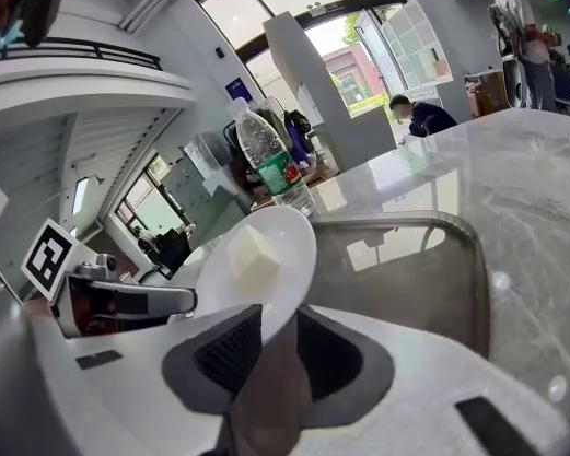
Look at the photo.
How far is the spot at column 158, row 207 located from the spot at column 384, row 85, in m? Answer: ~6.153 m
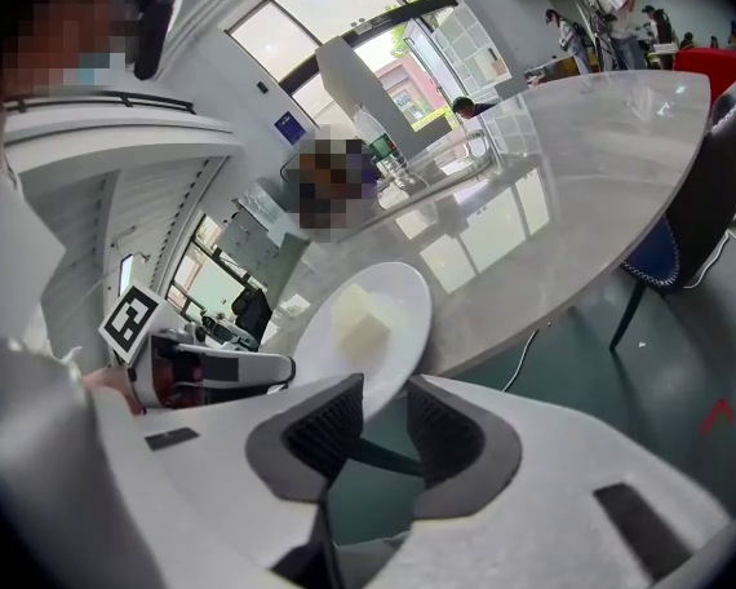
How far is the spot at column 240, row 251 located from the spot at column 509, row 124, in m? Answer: ~3.593 m
